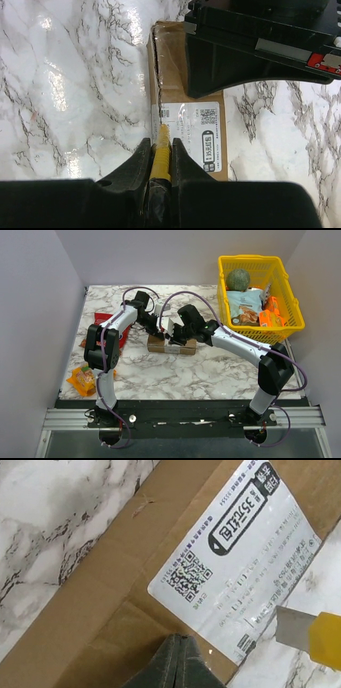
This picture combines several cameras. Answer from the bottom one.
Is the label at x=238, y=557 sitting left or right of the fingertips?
right
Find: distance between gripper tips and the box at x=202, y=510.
54 millimetres
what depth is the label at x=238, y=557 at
154 millimetres
